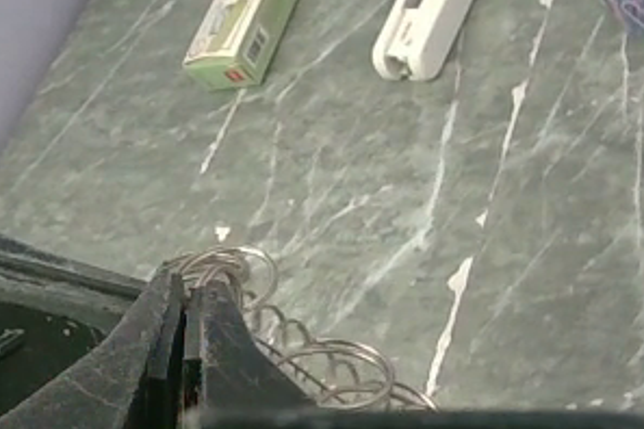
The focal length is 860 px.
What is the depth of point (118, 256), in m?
0.624
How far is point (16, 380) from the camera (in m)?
0.181
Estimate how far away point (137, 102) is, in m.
0.724
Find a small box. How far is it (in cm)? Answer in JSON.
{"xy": [254, 3], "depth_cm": 63.8}
